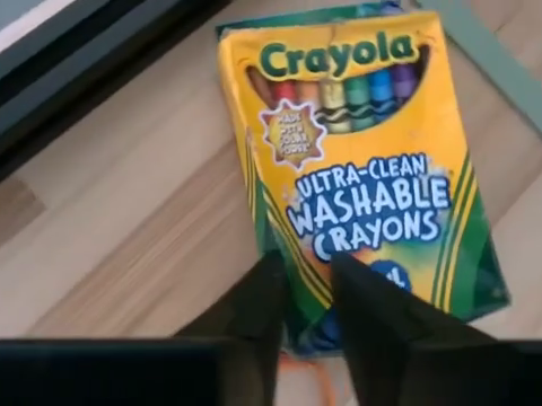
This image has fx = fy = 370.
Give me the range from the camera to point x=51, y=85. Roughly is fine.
0.11 metres.
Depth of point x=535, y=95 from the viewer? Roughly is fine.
0.14 metres.
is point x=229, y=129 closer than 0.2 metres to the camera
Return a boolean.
True
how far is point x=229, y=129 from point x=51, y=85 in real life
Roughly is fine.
0.05 metres.
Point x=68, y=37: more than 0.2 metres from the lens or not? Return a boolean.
False
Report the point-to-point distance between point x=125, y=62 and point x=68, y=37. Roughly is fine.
0.02 metres.
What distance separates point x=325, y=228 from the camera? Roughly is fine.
0.12 metres.
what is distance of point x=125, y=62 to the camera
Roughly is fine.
0.12 metres.
